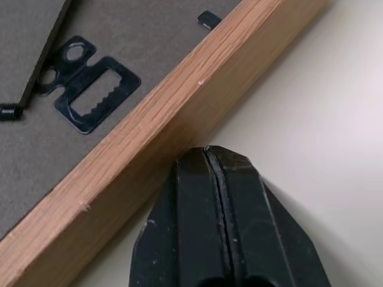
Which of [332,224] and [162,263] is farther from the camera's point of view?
[332,224]

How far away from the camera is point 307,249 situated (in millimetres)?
65

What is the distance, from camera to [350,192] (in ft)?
0.322

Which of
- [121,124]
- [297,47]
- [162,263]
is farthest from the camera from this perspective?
[297,47]

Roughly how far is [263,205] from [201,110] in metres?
0.031

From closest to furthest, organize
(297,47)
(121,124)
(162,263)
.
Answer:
(162,263) → (121,124) → (297,47)

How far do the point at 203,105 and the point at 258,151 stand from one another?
2.4 cm

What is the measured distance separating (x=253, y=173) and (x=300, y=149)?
33mm

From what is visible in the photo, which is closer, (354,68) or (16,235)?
(16,235)

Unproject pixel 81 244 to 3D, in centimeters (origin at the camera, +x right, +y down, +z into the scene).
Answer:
(-2.4, 2.2, 8.4)

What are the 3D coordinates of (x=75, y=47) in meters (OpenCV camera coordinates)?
(-0.033, -0.027, 0.108)

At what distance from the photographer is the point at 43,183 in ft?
0.286

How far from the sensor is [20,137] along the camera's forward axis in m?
0.096

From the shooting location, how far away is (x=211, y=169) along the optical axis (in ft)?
0.260

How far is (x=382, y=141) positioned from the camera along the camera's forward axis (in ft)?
0.338

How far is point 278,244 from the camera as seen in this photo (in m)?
0.064

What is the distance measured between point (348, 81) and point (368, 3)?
0.031 meters

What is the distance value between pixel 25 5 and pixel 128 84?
0.045 meters

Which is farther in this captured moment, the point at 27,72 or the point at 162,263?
the point at 27,72

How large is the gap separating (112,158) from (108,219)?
0.047ft

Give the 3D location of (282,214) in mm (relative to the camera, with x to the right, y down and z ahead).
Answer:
(16, 12, 71)

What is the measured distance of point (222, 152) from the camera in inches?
3.55

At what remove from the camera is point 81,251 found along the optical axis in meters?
0.086
